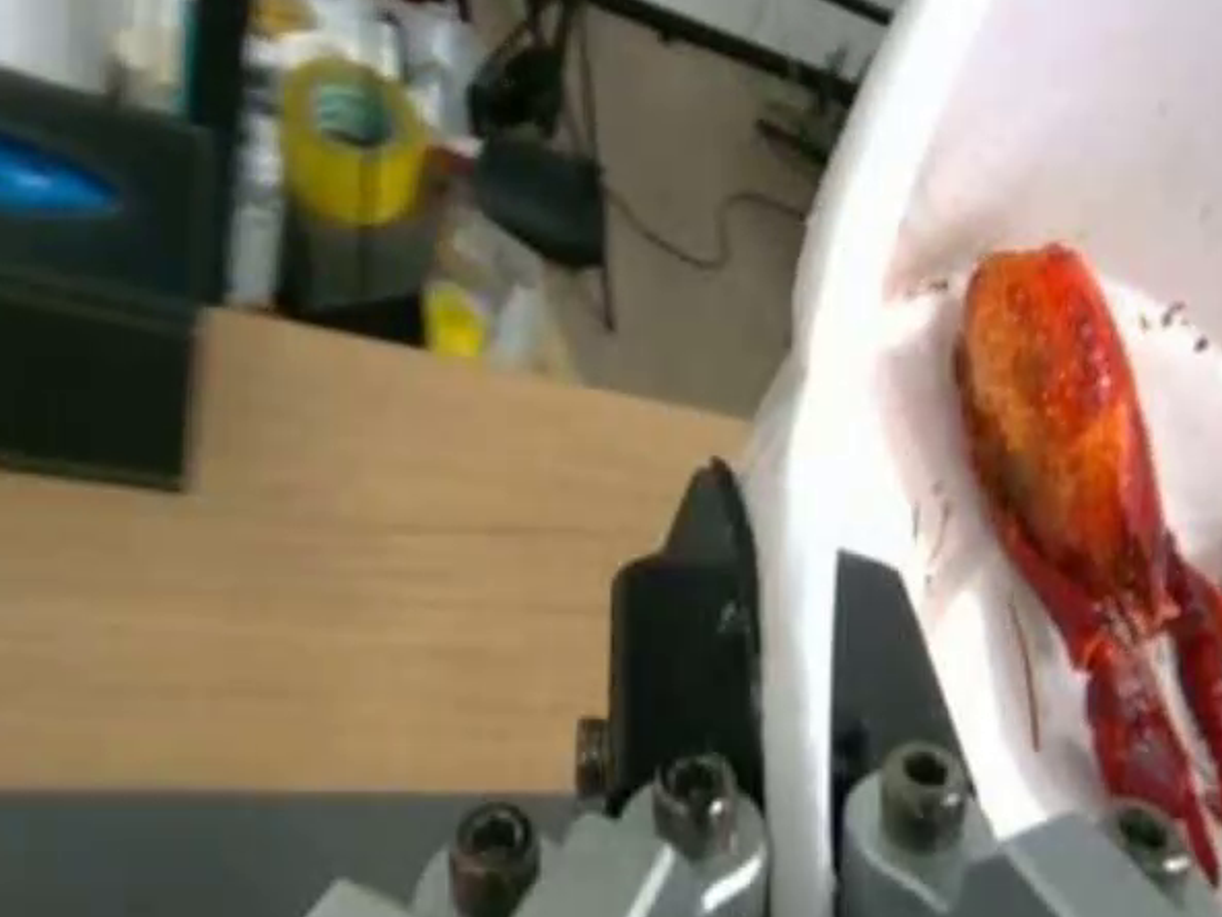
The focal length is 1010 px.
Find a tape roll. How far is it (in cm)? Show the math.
Position in the image: (353, 132)
Edge pixels: (354, 64), (354, 225)
Apparent size = 225 − 64 = 161 px
Actual size ≈ 13.8 cm
Depth = focal length × actual size / apparent size = 1010 × 13.8 / 161 = 86.6 cm
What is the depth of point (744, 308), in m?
2.28
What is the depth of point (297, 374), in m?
0.61
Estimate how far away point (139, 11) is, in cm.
73.5
